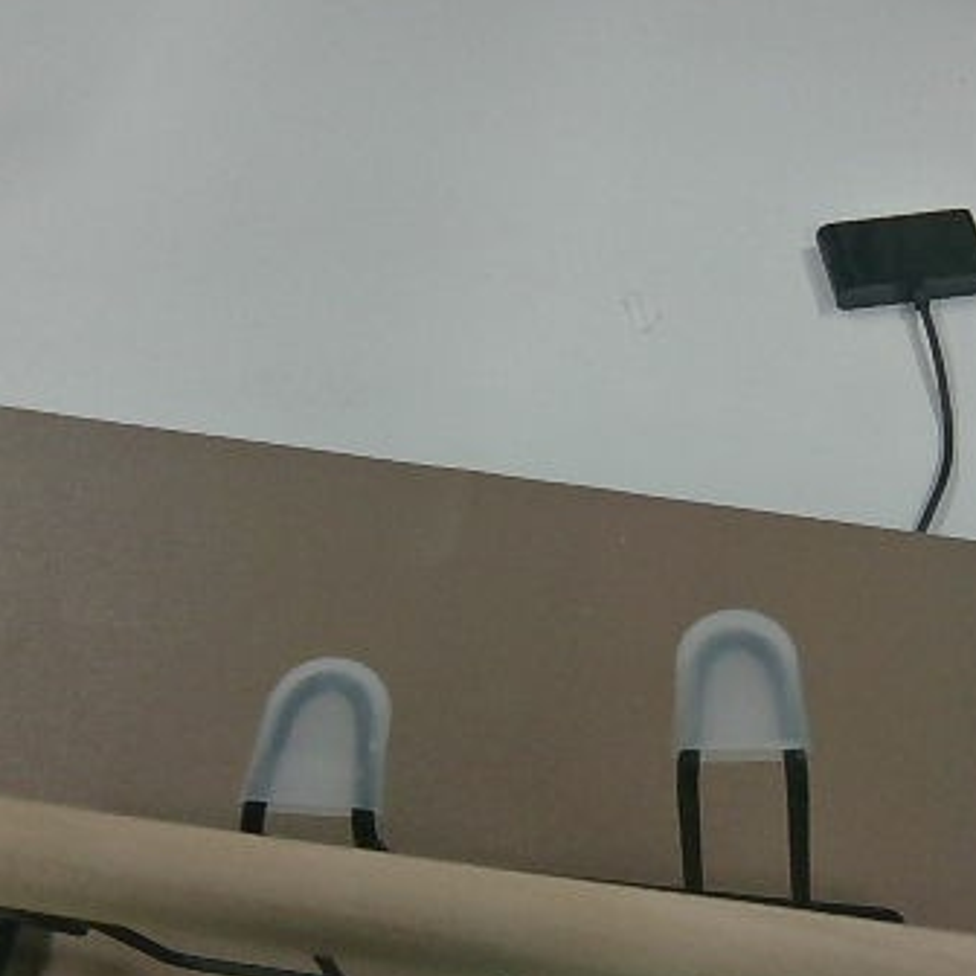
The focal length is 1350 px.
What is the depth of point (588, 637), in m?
0.39
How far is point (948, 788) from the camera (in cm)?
36.7
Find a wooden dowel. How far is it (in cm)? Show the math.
Location: (489, 922)
Edge pixels: (378, 958), (393, 854)
Size in the image = sqrt((393 - 378)^2 + (958 - 854)^2) = 105 px
Physical size: about 1.3 cm
Depth = focal length * physical size / size in the image = 1350 * 1.3 / 105 = 16.7 cm
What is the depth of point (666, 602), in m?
0.40
